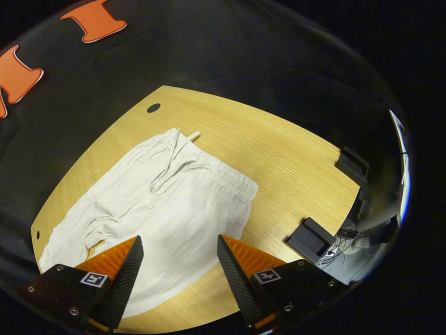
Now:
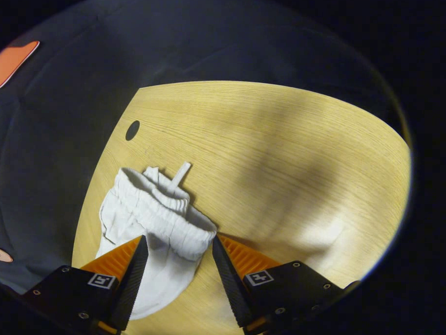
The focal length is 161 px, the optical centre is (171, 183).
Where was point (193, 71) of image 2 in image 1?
[202, 86]
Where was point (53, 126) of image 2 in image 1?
[102, 87]
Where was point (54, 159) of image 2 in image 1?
[89, 109]
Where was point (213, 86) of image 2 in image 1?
[207, 97]
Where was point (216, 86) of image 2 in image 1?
[209, 98]
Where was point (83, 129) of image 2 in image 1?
[118, 97]
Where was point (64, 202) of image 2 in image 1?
[74, 144]
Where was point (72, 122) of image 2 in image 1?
[115, 89]
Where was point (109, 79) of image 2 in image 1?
[149, 73]
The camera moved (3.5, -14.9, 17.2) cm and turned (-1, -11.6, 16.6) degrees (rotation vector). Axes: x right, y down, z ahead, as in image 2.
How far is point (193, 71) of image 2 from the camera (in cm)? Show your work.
Same point in image 1: (202, 86)
Lens distortion: too large to triangulate
Depth ≈ 34.3 cm
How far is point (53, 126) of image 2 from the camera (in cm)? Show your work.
Same point in image 1: (102, 87)
Lens distortion: too large to triangulate
Depth ≈ 27.0 cm
